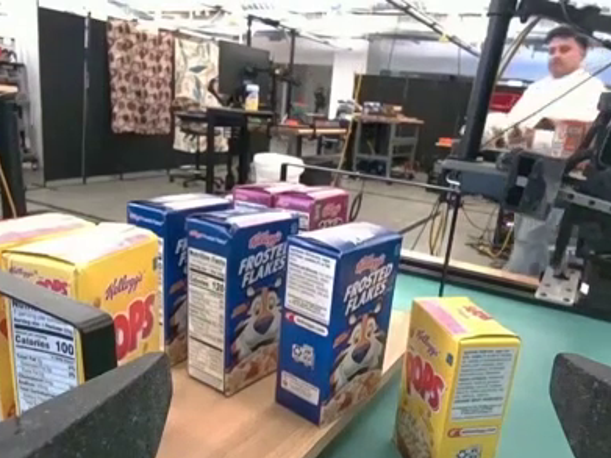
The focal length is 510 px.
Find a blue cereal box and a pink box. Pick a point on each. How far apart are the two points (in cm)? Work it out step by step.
Blue cereal box: at (343, 257), depth ~ 29.3 cm
Pink box: at (319, 203), depth ~ 44.3 cm
Difference in the image plane ~ 5.7 cm
Depth difference = 44.3 - 29.3 = 15.0 cm
Straight-line distance = sqrt(difference in the image plane**2 + depth difference**2) = sqrt(5.7**2 + 15.0**2) = 16.0 cm
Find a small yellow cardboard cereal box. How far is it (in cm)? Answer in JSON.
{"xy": [92, 264], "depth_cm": 23.2}
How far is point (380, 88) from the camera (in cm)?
435.0
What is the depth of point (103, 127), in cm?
450.2
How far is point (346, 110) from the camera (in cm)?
430.2
